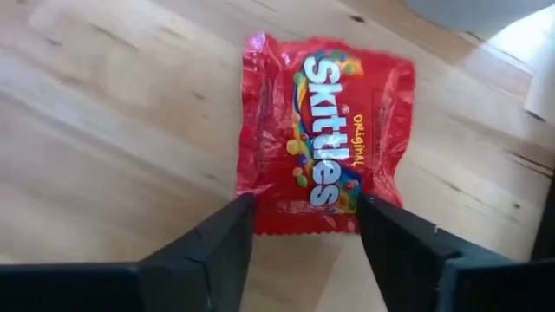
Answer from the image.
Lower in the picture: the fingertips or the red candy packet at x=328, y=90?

the fingertips

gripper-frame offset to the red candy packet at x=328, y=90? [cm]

right by 0.6 cm, then up by 4.2 cm, then forward by 0.9 cm

